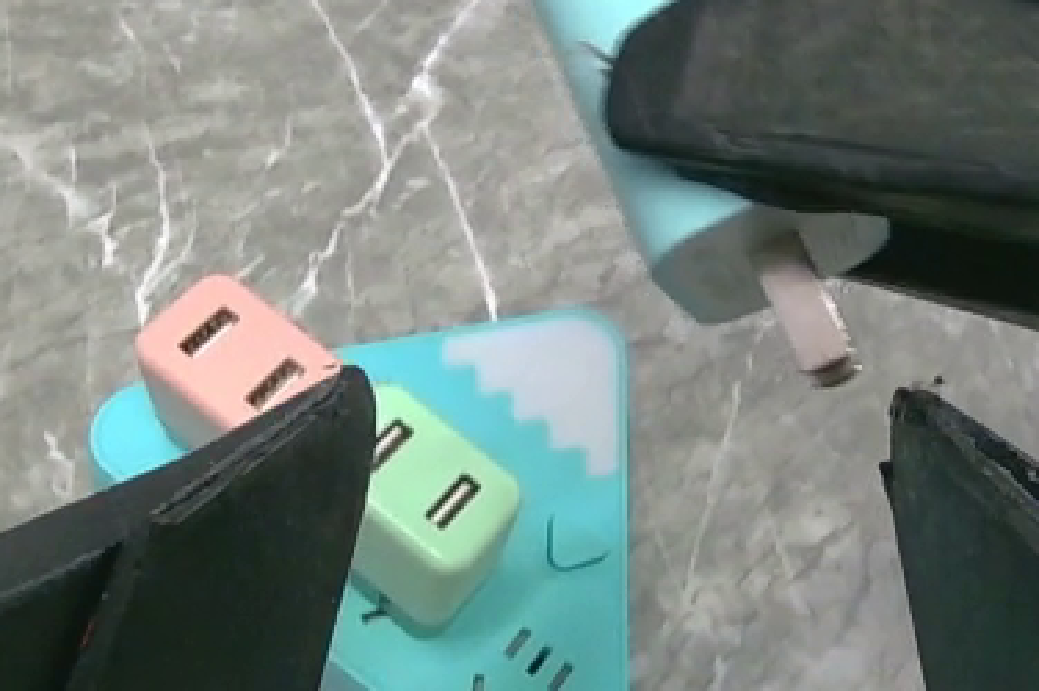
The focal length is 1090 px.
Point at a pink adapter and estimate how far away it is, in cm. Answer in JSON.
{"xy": [219, 360], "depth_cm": 21.7}
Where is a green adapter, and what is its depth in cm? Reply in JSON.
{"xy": [432, 507], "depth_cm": 21.4}
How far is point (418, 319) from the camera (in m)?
0.347
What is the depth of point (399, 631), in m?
0.242
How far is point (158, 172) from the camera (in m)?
0.343
